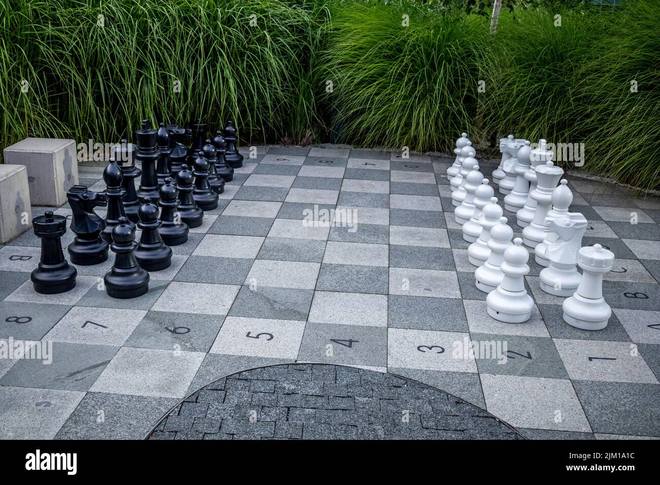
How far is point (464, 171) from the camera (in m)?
4.793
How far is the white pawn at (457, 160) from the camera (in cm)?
530.9
